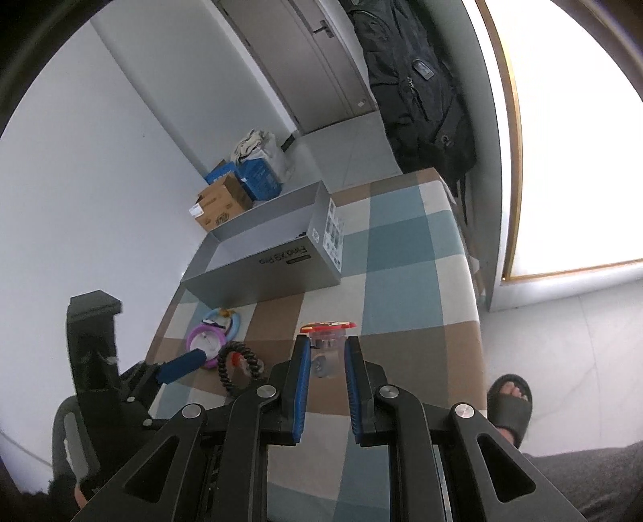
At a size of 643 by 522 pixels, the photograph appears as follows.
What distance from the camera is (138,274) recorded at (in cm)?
88.7

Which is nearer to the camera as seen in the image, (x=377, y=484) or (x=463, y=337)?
(x=377, y=484)

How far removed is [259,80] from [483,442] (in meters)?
2.746

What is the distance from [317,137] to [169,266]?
1764mm

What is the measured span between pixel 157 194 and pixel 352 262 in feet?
4.020

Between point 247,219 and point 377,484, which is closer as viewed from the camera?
point 377,484

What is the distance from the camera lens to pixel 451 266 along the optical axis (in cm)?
18.4

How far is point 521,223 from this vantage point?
311 mm

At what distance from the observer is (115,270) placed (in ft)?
2.568

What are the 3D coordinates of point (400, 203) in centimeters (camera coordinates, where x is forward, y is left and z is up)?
(26.3, -8.1, 8.6)

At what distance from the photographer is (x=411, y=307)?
180 mm

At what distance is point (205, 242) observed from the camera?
1.004 feet

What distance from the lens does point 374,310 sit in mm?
195

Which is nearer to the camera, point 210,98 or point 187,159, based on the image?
point 187,159

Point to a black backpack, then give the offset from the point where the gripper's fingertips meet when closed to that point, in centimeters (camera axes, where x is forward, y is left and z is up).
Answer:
(418, 88), offset (16.0, -14.3, 34.1)

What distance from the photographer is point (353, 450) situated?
0.131 meters

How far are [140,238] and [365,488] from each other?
1237 mm

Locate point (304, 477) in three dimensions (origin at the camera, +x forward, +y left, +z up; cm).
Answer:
(12.9, 1.7, -13.5)
